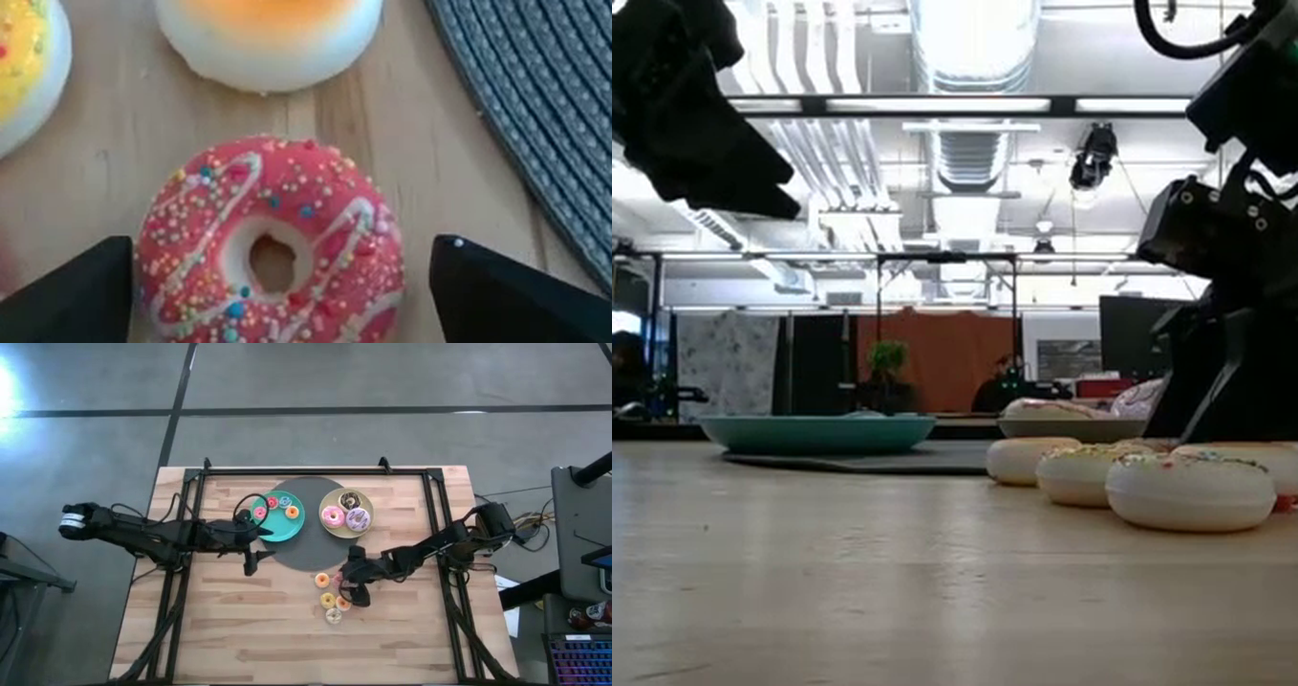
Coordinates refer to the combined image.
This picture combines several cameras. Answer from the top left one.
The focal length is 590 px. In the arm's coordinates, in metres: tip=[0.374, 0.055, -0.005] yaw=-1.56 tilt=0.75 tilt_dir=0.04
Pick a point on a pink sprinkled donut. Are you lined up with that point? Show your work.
Pink sprinkled donut: pixel (271, 270)
Going straight down, the gripper lands at: (295, 267)
Offset right in the picture ≈ -0.004 m
Offset up in the picture ≈ -0.002 m
Picture right, in the arm's axes = (cos(yaw), sin(yaw)) = (cos(-1.56), sin(-1.56)) = (0.011, -1.000)
Picture up, in the arm's axes = (-sin(yaw), cos(yaw)) = (1.000, 0.011)
Move = offset right × picture right + offset up × picture up = -0.004 × (0.011, -1.000) + (-0.002) × (1.000, 0.011) = (-0.002, 0.004) m
Target = tip + move = (0.374, 0.055) + (-0.002, 0.004) = (0.372, 0.059) m
Length of the move = √((-0.002)² + 0.004²) = 0.004 m
Lined up (within 0.02 m)? 0.004 < 0.02, so yes
